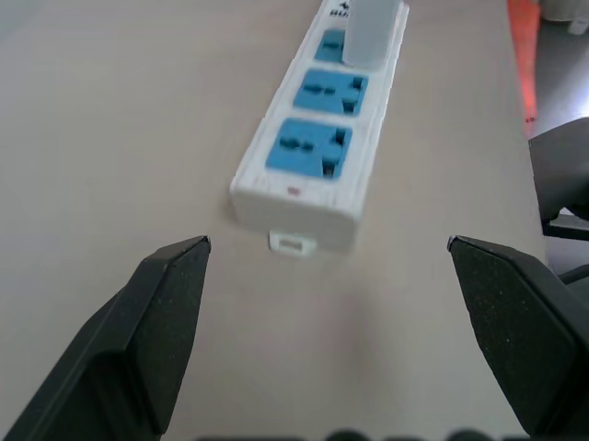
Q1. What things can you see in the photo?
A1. A power strip with a white object on it, a table, black gripper fingers, a dark object and something orange at the right edge

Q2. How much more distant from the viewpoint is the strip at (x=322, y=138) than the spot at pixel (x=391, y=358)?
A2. The gap is 2.2 centimetres.

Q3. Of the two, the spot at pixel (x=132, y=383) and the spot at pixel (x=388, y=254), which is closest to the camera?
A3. The closer one is the spot at pixel (x=132, y=383).

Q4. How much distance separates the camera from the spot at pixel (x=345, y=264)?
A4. I'd estimate 16.2 centimetres.

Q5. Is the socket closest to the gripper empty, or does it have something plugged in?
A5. Empty

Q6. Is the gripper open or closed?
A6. Open

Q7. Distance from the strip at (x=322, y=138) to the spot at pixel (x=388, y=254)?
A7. It comes to 6.0 centimetres.

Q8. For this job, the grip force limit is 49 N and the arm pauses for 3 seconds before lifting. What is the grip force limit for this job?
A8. The grip force limit is 49 N.

